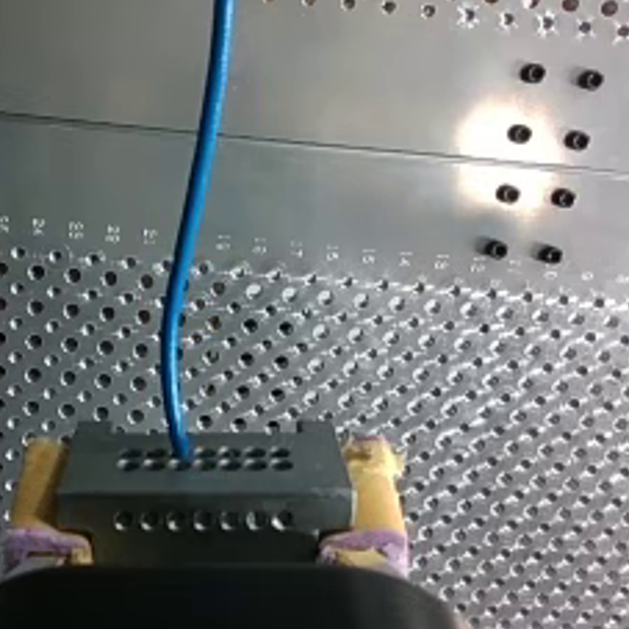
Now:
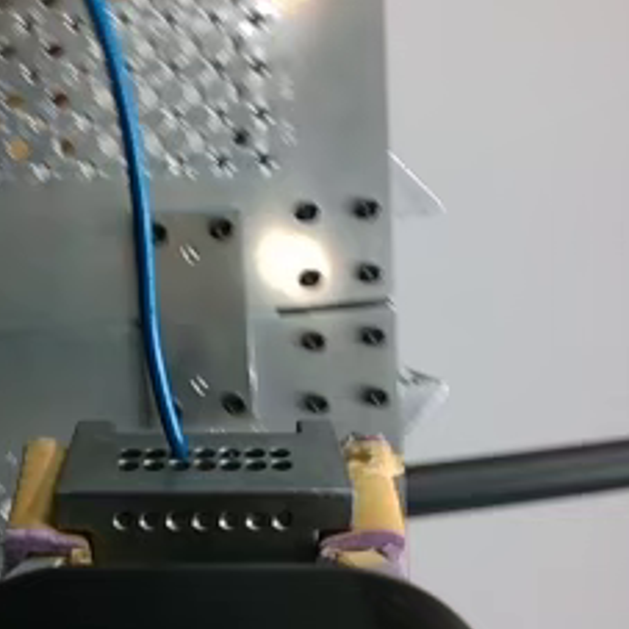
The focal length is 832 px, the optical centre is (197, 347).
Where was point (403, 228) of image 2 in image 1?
out of view
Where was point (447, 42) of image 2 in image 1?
out of view
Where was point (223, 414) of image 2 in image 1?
out of view
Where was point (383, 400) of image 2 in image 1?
out of view
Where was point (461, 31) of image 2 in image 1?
out of view
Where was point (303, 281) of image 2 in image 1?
out of view
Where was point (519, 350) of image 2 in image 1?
out of view
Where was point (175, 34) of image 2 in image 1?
out of view
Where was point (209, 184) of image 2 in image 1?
out of view
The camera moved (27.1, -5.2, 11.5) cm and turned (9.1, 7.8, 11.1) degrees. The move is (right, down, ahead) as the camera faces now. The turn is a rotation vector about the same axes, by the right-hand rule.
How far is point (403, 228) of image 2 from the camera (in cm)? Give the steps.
Match in image 1: out of view, so can't triangulate
Depth ≈ 42.3 cm
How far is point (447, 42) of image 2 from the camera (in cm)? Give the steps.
Match in image 1: out of view, so can't triangulate
Depth ≈ 41.4 cm
